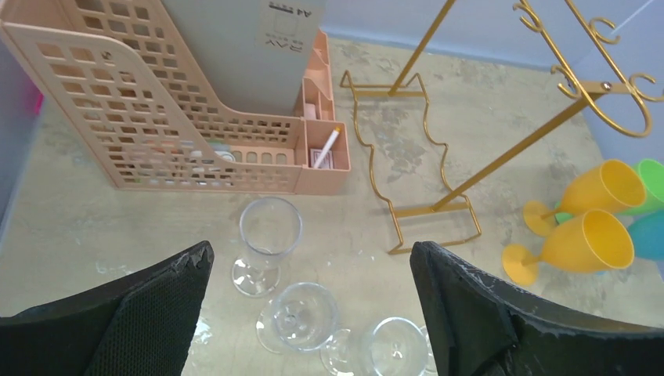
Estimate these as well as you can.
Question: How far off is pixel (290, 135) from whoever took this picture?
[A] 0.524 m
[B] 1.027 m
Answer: [A]

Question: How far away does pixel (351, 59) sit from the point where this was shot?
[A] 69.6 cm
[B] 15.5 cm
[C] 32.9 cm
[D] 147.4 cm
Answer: [A]

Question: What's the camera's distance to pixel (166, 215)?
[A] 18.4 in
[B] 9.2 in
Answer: [A]

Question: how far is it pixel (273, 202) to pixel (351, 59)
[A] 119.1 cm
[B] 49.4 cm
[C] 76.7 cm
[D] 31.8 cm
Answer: [B]

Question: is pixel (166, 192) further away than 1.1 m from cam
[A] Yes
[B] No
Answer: [B]

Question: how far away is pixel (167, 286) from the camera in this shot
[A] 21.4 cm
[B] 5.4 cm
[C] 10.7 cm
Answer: [C]

